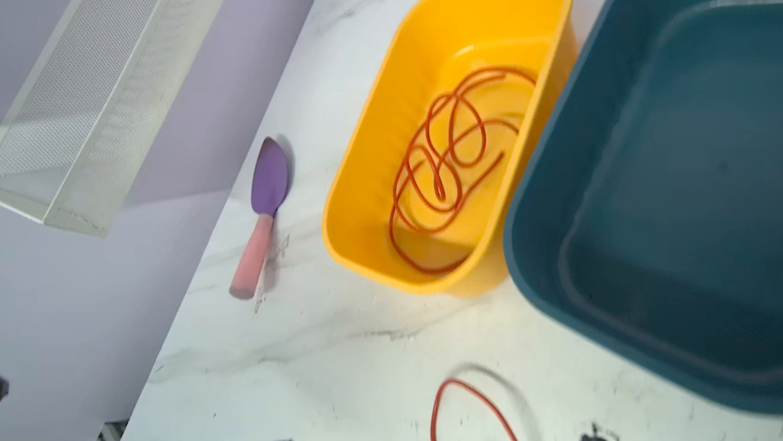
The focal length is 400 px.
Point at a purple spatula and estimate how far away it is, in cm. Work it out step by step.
Position in the image: (269, 177)
Edges: (246, 298), (278, 144)
Apparent size = √((278 - 246)² + (298 - 144)²) = 157 px
Real size ≈ 19.5 cm
Distance = focal length · real size / apparent size = 400 · 19.5 / 157 = 49.7 cm
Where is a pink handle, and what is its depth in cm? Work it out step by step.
Position in the image: (245, 279)
Edges: (239, 298), (267, 215)
Apparent size = √((267 - 239)² + (298 - 215)²) = 88 px
Real size ≈ 10.0 cm
Distance = focal length · real size / apparent size = 400 · 10.0 / 88 = 45.5 cm
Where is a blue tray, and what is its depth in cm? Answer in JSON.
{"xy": [752, 194], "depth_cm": 22.6}
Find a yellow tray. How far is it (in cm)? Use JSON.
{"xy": [496, 18], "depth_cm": 35.0}
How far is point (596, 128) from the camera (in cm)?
26.6
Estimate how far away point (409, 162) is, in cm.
38.5
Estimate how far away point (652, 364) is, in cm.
17.1
